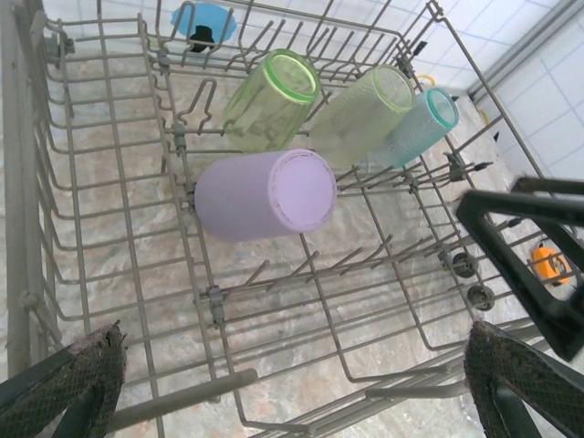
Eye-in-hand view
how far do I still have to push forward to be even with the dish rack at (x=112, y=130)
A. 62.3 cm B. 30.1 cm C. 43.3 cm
B
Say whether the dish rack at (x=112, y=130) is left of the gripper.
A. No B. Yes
B
